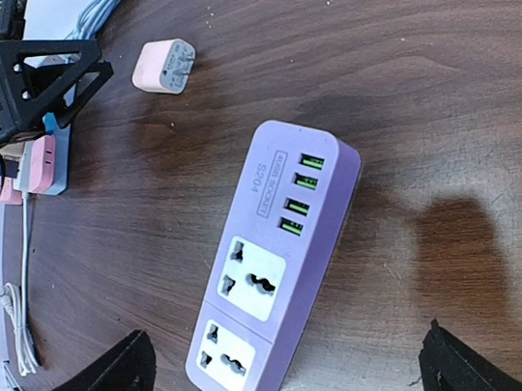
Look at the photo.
> If someone blew on the plug from the side facing away from the middle of the photo, which way would it drift in the image, right or left?
right
> If a vertical crop line were drawn between the strip and the plug, which side, left or right, should you keep to retain the plug?
left
> If the camera fired its flash, would the strip catch less of that light than the plug?
no
> Pulled directly away from the camera, would the strip lead the way ahead of the plug?
no
